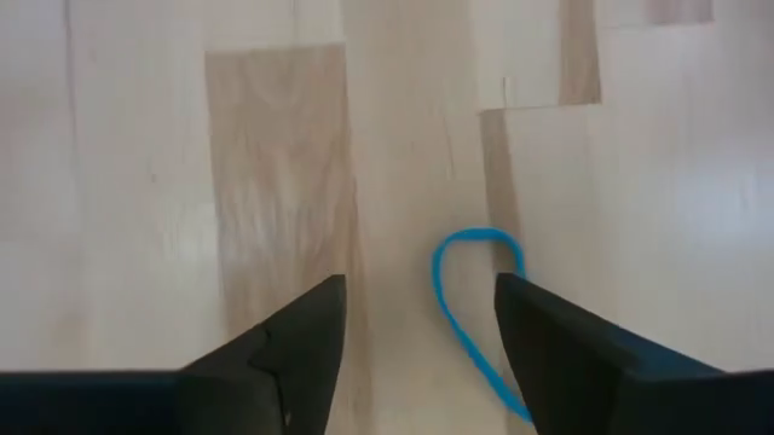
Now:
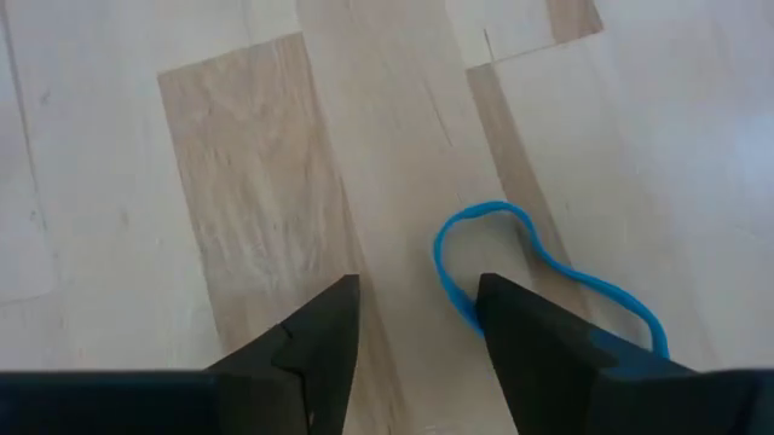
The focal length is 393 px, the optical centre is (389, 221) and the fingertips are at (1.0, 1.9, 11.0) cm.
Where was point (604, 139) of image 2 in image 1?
[581, 194]
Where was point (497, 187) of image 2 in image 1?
[485, 217]
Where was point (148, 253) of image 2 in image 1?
[169, 216]
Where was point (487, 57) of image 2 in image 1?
[501, 103]
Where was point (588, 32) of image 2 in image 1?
[589, 100]
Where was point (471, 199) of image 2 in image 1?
[463, 223]
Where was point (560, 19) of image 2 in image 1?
[569, 85]
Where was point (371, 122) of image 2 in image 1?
[390, 139]
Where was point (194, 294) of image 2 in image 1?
[205, 262]
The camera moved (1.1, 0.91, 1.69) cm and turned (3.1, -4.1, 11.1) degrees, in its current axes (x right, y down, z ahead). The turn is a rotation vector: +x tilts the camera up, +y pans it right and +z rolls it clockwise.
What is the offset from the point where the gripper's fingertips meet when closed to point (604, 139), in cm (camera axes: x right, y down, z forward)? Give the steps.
Same point in image 1: (581, 194)
Lens distortion: small
With the camera's turn undone = (581, 194) rotated by (-3.1, 4.1, -11.1) degrees = (609, 174)
Shift in y = 174 - 139 = 35 px
Pixels from centre = 174 - 221 = -47 px
Depth = (focal length × move down - pixels from centre × move ahead) / shift = (393 × 0.91 - (-47) × 1.69) / 35 = (357.63 - (-79.43)) / 35 = 437.06 / 35 = 12.5 cm
Right of the camera = (x - centre x) × depth / focal length = (604 - 389) × 12.5 / 393 = 6.8 cm
Down from the camera = (y - centre y) × depth / focal length = (139 - 221) × 12.5 / 393 = -2.6 cm
From the fingertips = (right, down, depth) - fingertips = (6.8, -2.6, 12.5) - (1.0, 1.9, 11.0) = (5.8, -4.5, 1.5) cm
Would closing now pinch that exact spot? no
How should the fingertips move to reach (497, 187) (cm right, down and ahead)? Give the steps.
Same point in image 1: (485, 217)
Lens distortion: small
With the camera's turn undone = (485, 217) rotated by (-3.1, 4.1, -11.1) degrees = (515, 217)
Shift in y = 217 - 187 = 30 px
Pixels from centre = 217 - 221 = -4 px
Depth = (focal length × move down - pixels from centre × move ahead) / shift = (393 × 0.91 - (-4) × 1.69) / 30 = (357.63 - (-6.76)) / 30 = 364.39 / 30 = 12.1 cm
Right of the camera = (x - centre x) × depth / focal length = (497 - 389) × 12.1 / 393 = 3.3 cm
Down from the camera = (y - centre y) × depth / focal length = (187 - 221) × 12.1 / 393 = -1.0 cm
From the fingertips = (right, down, depth) - fingertips = (3.3, -1.0, 12.1) - (1.0, 1.9, 11.0) = (2.3, -2.9, 1.1) cm
Would closing now pinch that exact spot? no
